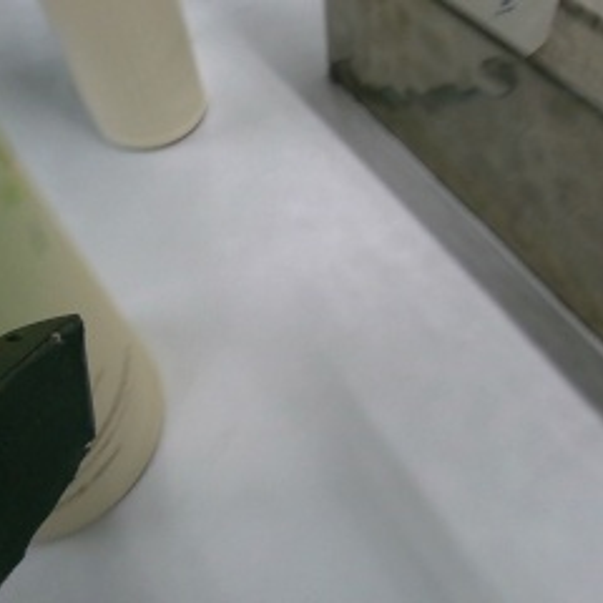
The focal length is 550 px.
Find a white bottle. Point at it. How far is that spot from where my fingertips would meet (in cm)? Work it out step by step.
Where the fingertips would meet: pixel (353, 332), depth: about 11.2 cm
White bottle: pixel (124, 36), depth: about 21.7 cm
Ahead = object depth - fingertip depth = 21.7 - 11.2 = 10.5 cm
Right of the fingertips: about -8.3 cm
Down from the fingertips: about -11.2 cm
Total distance = sqrt(ahead^2 + right^2 + down^2) = sqrt(10.5^2 + (-8.3)^2 + (-11.2)^2) = 17.5 cm
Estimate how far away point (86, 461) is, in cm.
14.5
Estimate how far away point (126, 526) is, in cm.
17.3
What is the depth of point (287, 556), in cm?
16.5
